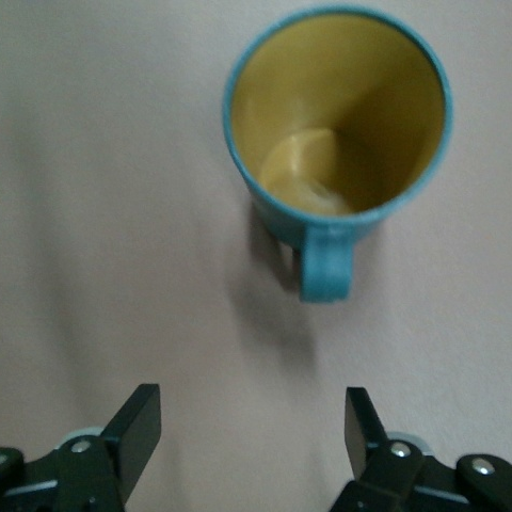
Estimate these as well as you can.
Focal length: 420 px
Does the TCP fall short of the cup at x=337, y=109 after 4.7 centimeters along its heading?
Yes

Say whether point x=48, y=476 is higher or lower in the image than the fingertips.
Lower

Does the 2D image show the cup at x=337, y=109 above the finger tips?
Yes

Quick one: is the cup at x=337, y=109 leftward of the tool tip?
No

